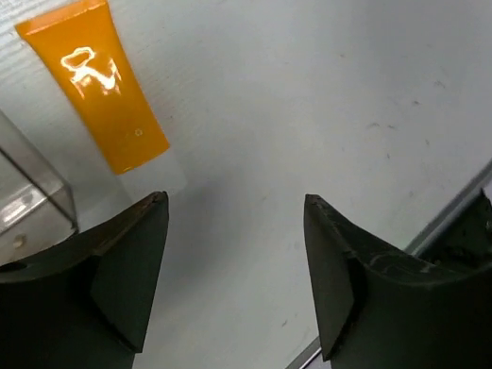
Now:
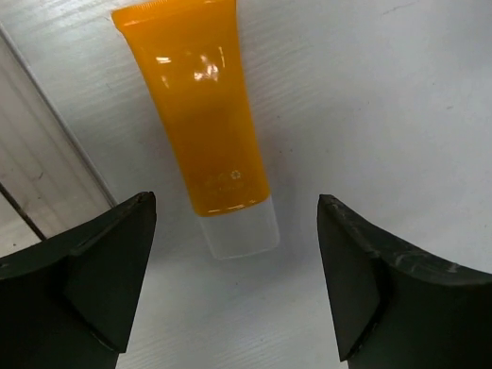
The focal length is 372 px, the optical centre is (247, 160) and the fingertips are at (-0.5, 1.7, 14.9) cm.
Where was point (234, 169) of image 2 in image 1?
[136, 128]
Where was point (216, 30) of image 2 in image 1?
[99, 30]
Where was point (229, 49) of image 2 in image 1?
[113, 43]
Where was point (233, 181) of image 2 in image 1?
[138, 138]
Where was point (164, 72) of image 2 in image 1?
[67, 66]
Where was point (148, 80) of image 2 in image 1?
[56, 77]
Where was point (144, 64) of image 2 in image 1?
[50, 64]
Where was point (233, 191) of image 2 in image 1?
[139, 146]
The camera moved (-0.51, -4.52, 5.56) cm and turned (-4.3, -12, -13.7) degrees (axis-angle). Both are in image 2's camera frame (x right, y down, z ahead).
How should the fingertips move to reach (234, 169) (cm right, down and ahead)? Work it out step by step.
Match in image 1: (136, 128)
Lens distortion: small
With the camera's turn undone = (136, 128) rotated by (4.3, 12, 13.7) degrees = (229, 86)
Shift in y = 86 - 169 = -83 px
Pixels from centre = 86 - 160 = -74 px
Depth = (focal length * move down - pixels from centre * move ahead) / shift = (372 * (-4.52) - (-74) * 5.56) / (-83) = (-1681.44 - (-411.44)) / (-83) = -1270 / (-83) = 15.3 cm
Right of the camera = (x - centre x) * depth / focal length = (234 - 247) * 15.3 / 372 = -0.5 cm
Down from the camera = (y - centre y) * depth / focal length = (169 - 160) * 15.3 / 372 = 0.4 cm
Offset = (right, down, depth) - fingertips = (-0.5, 0.4, 15.3) - (-0.5, 1.7, 14.9) = (0.0, -1.3, 0.4) cm
Is that point where the fingertips would close? maybe
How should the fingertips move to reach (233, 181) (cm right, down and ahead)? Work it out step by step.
Match in image 1: (138, 138)
Lens distortion: small
With the camera's turn undone = (138, 138) rotated by (4.3, 12, 13.7) degrees = (229, 96)
Shift in y = 96 - 181 = -85 px
Pixels from centre = 96 - 160 = -64 px
Depth = (focal length * move down - pixels from centre * move ahead) / shift = (372 * (-4.52) - (-64) * 5.56) / (-85) = (-1681.44 - (-355.84)) / (-85) = -1325.6 / (-85) = 15.6 cm
Right of the camera = (x - centre x) * depth / focal length = (233 - 247) * 15.6 / 372 = -0.6 cm
Down from the camera = (y - centre y) * depth / focal length = (181 - 160) * 15.6 / 372 = 0.9 cm
Offset = (right, down, depth) - fingertips = (-0.6, 0.9, 15.6) - (-0.5, 1.7, 14.9) = (-0.1, -0.8, 0.7) cm
Is that point where the fingertips would close? maybe
